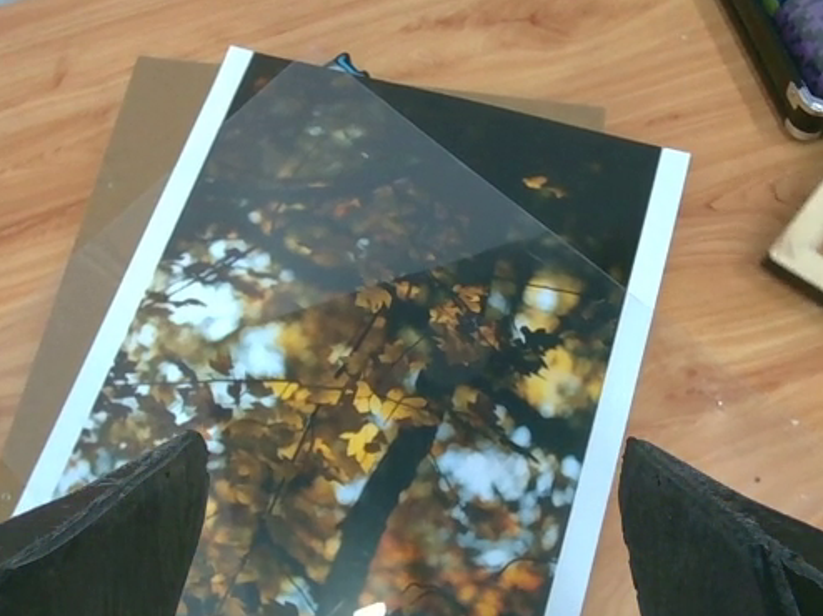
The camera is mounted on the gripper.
1. my fingertips and the white strip at 650,260: how far apart? (Unit: metres) Reply in plain English.
Roughly 0.30 m.
